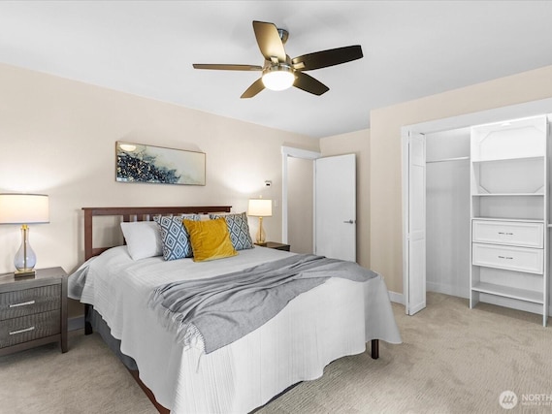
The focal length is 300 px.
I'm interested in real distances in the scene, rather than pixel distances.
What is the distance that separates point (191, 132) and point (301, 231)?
2837 mm

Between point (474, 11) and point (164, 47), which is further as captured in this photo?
point (164, 47)

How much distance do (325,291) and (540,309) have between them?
304 cm

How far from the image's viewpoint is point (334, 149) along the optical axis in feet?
17.7

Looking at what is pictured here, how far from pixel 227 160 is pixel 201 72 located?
1556 millimetres

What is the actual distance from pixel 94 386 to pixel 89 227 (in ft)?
4.94

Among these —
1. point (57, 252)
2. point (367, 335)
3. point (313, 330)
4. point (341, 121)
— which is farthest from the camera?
point (341, 121)

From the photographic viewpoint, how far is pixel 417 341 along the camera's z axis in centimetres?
273

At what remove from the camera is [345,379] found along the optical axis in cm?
215

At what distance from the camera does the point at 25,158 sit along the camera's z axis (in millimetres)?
2746

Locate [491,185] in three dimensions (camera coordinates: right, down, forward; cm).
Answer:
(267, -26, 370)

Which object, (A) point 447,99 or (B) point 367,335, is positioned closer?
(B) point 367,335

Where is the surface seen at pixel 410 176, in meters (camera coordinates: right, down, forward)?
(1.55, -0.35, 3.44)

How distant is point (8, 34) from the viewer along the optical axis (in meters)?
2.20

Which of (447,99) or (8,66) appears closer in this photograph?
(8,66)

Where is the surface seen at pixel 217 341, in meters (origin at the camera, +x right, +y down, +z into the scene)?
(-0.28, 0.64, 1.42)

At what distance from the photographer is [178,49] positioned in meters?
2.39

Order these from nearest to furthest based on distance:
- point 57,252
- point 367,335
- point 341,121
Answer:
point 367,335 < point 57,252 < point 341,121

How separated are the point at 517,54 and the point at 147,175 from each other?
147 inches

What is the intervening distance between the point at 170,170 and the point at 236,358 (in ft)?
8.75

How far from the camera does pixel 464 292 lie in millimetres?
3987

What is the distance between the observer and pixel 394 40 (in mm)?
2243

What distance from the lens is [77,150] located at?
301cm
